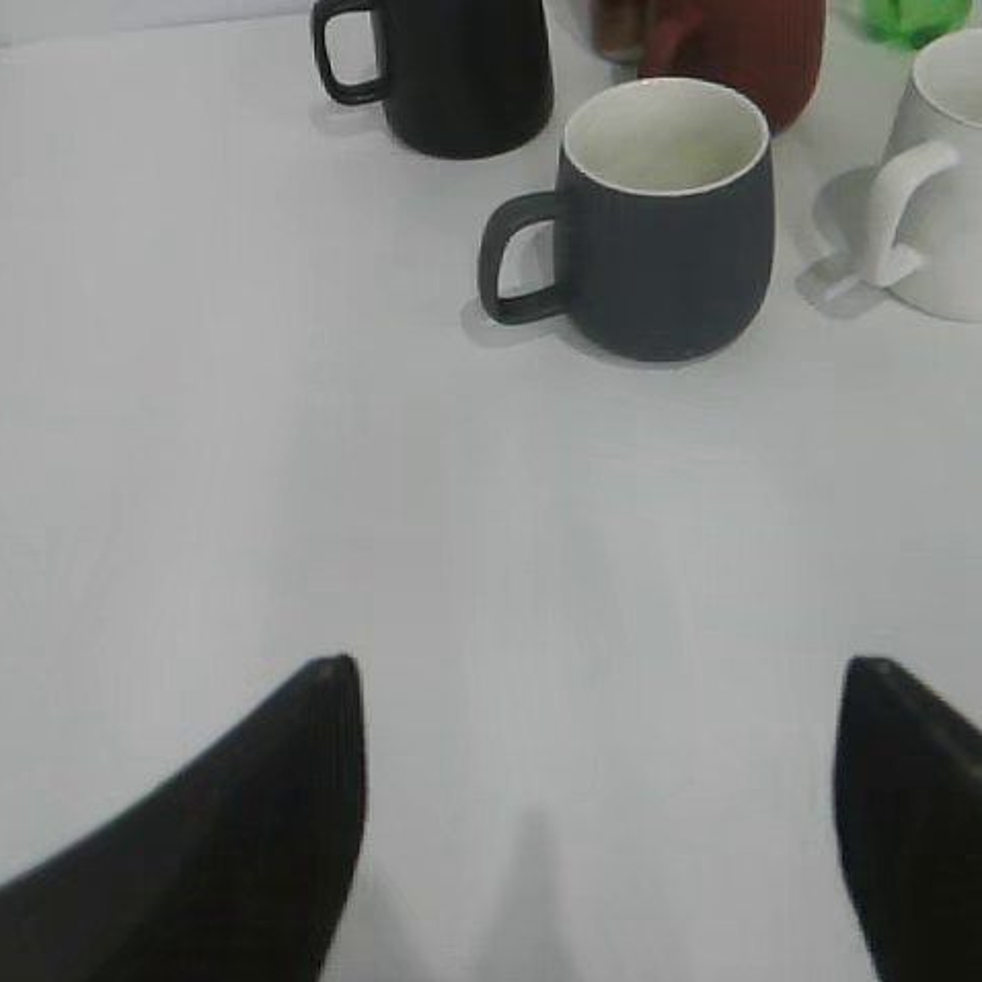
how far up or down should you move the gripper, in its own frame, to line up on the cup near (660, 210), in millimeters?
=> up by 30 mm
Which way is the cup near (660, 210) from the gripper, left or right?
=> right
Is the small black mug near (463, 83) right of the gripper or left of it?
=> left
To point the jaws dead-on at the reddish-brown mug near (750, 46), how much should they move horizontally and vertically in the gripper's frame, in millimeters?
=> right by 78 mm, up by 85 mm
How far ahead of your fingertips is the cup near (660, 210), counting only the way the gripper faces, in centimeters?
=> about 26 cm
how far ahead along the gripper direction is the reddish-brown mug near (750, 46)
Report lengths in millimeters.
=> about 411 mm
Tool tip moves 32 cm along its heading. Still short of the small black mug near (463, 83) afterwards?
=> yes
